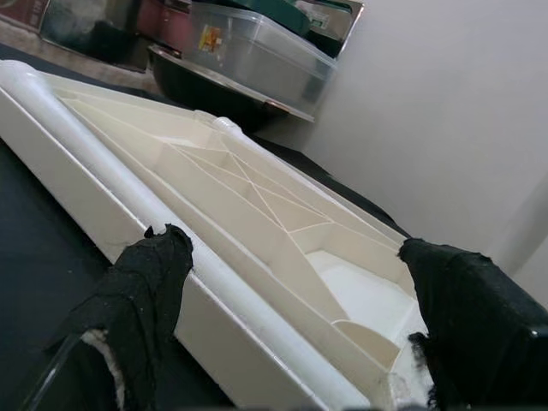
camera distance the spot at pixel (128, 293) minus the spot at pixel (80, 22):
-28.5 inches.
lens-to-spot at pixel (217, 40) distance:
28.9 inches.
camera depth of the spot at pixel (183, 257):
3.8 inches.
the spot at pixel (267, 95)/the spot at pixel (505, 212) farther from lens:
The spot at pixel (267, 95).
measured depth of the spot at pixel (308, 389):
4.7 inches.
